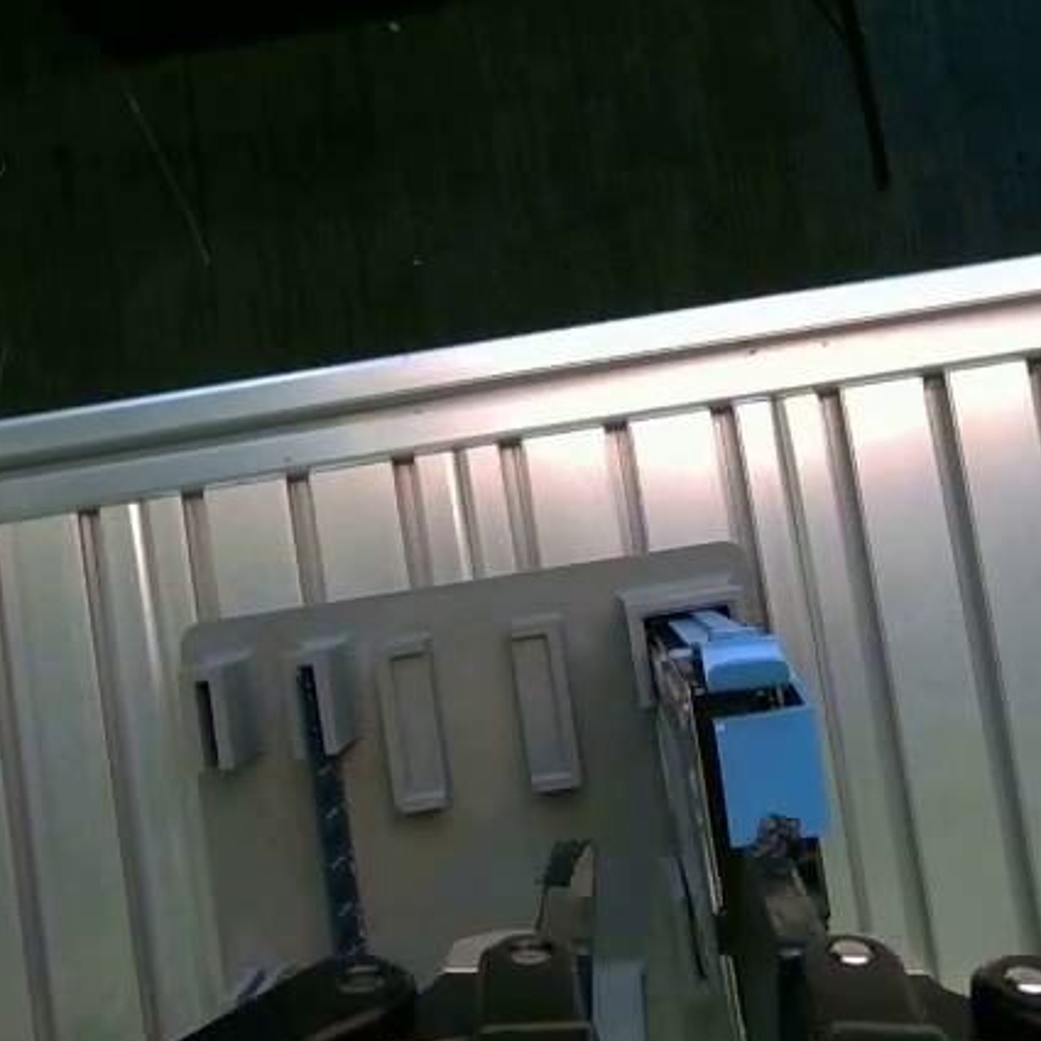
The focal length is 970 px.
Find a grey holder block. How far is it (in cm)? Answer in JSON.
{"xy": [537, 635], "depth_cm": 33.8}
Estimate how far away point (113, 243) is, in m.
1.186
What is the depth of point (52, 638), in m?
0.351
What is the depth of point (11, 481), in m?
0.356
